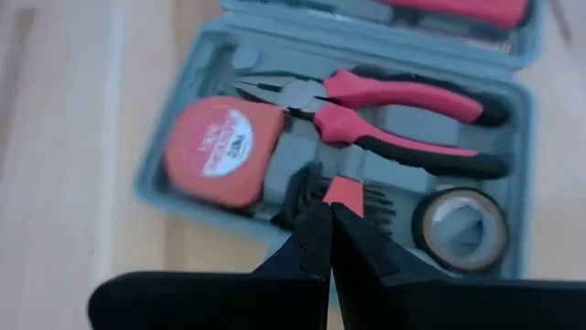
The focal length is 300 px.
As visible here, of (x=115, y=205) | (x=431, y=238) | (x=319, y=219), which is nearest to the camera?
(x=319, y=219)

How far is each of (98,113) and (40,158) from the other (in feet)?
0.141

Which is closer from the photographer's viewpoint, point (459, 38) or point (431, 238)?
point (431, 238)

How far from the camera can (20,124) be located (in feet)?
0.615

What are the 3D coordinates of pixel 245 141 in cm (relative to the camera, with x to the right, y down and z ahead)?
(-2.6, -1.4, 15.3)

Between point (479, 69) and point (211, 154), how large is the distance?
0.162m

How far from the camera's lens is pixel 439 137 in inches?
6.25

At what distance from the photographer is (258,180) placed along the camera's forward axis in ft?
0.494

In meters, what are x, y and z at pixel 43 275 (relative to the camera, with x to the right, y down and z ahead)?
(-0.139, 0.059, 0.162)

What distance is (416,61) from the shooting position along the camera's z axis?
6.91 inches

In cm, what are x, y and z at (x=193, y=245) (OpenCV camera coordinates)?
(-5.6, 4.3, 16.4)

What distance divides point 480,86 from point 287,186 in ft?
0.424

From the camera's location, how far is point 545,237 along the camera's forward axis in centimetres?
15.9

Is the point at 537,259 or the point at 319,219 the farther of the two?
the point at 537,259

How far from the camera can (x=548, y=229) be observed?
0.160 metres

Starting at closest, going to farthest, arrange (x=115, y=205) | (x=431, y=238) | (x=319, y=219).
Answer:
(x=319, y=219) → (x=431, y=238) → (x=115, y=205)

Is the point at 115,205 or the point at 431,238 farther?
the point at 115,205

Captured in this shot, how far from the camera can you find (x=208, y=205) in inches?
6.04

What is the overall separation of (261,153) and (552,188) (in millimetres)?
165

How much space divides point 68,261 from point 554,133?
0.291 metres

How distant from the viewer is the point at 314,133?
16.3cm

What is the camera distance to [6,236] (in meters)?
0.168

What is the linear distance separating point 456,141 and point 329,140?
6.9 cm
